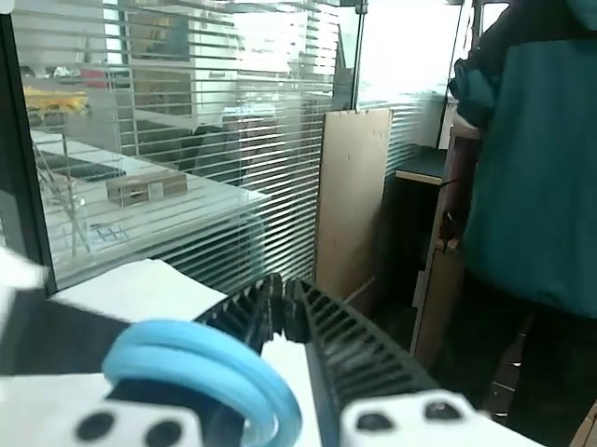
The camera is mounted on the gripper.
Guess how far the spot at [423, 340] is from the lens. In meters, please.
1.329m.
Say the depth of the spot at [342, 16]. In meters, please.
1.173m.
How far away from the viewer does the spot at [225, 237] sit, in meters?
1.033m.
